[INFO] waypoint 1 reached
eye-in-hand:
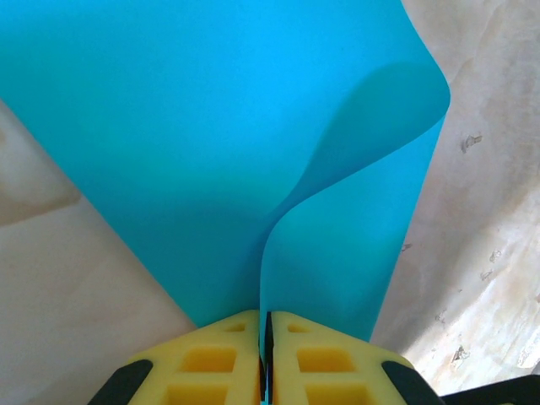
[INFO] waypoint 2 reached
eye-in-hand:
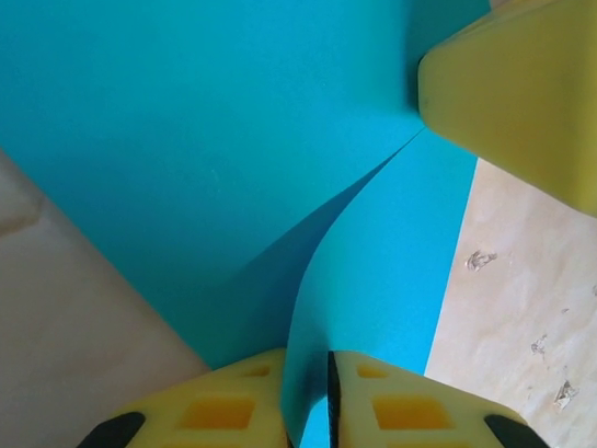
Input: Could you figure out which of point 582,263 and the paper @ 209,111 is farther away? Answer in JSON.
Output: {"answer": "point 582,263"}
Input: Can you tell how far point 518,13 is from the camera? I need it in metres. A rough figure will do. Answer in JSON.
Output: {"answer_m": 0.07}
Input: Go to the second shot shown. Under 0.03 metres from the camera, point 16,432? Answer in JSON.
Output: {"answer": false}
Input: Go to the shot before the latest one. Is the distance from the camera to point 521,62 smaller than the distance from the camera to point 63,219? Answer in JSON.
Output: {"answer": false}
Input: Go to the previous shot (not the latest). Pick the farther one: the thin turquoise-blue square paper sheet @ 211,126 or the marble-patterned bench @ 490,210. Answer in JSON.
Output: {"answer": "marble-patterned bench"}
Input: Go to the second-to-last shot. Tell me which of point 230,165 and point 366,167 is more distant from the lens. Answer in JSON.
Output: {"answer": "point 366,167"}
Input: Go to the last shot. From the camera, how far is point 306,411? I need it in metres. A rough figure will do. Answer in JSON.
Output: {"answer_m": 0.09}
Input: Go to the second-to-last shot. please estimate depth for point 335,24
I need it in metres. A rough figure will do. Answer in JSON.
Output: {"answer_m": 0.09}
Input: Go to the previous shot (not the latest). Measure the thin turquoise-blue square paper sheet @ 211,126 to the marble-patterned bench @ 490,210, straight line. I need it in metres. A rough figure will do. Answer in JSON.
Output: {"answer_m": 0.14}
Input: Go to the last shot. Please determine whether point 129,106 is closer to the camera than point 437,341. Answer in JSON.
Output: {"answer": true}
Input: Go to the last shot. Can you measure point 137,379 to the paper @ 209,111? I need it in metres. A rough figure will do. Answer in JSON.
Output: {"answer_m": 0.05}
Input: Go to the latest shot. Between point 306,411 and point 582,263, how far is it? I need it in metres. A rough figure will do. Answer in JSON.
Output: {"answer_m": 0.12}
